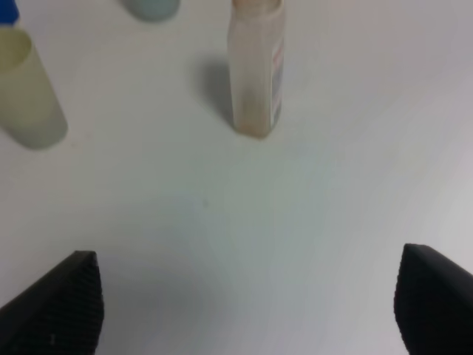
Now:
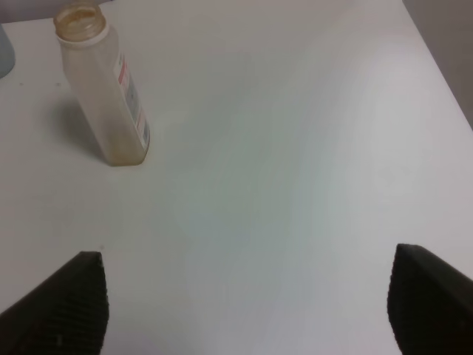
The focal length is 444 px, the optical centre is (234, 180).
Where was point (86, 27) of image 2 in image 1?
[261, 3]
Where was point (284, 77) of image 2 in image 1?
[433, 94]
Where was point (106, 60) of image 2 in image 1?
[268, 38]
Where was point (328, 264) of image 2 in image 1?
hidden
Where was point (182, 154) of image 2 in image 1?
[304, 143]
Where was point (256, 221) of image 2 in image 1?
[357, 231]
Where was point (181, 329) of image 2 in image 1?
[256, 304]
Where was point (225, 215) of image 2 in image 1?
[327, 214]
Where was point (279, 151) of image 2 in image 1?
[402, 169]
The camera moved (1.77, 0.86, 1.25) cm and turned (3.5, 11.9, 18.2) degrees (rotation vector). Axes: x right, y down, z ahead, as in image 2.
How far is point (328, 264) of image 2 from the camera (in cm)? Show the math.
Match in image 1: hidden, so can't triangulate
Estimated depth ~ 34.3 cm
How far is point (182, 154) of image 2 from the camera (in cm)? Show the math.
Match in image 1: (304, 143)
Lens distortion: small
With the camera's turn undone = (304, 143) rotated by (-3.5, -11.9, -18.2) degrees = (202, 165)
Shift in x = 202 - 182 = 20 px
Pixels from centre = 202 - 234 = -32 px
Depth = (focal length * move right - pixels from centre * move ahead) / shift = (444 * 1.77 - (-32) * 1.25) / 20 = (785.88 - (-40)) / 20 = 825.88 / 20 = 41.3 cm
